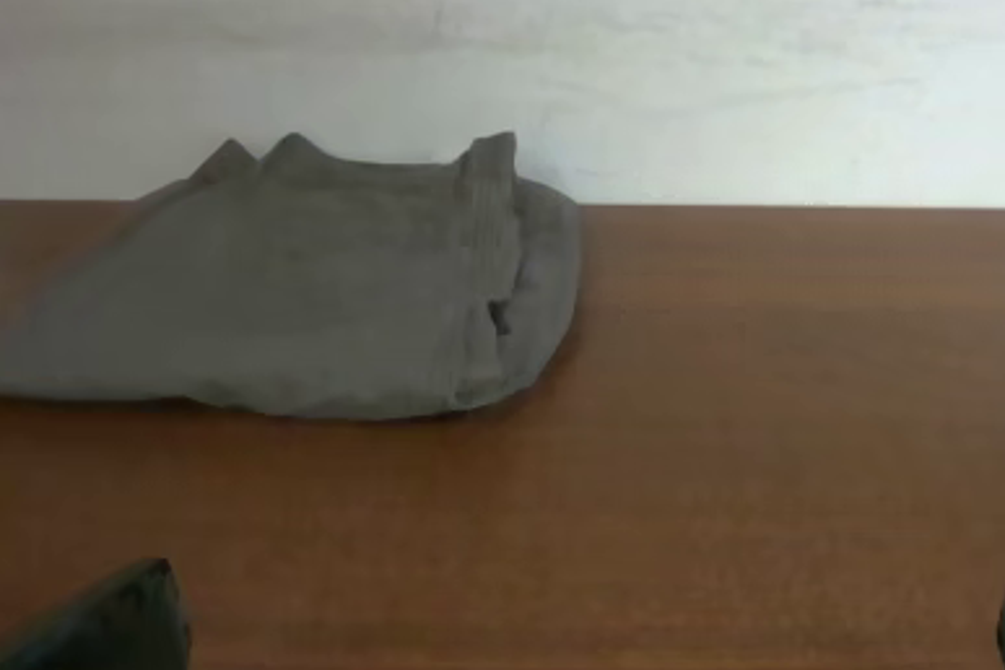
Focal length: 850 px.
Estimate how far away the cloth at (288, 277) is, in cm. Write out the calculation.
Physical size ≈ 30.4 cm
Endpoints: (58, 277), (577, 277)
Size in pixels = 577 - 58 = 519 px
Distance = focal length × physical size / size in pixels = 850 × 30.4 / 519 = 49.8 cm
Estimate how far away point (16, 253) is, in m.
0.562
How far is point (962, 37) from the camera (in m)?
0.565
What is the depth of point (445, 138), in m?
0.615
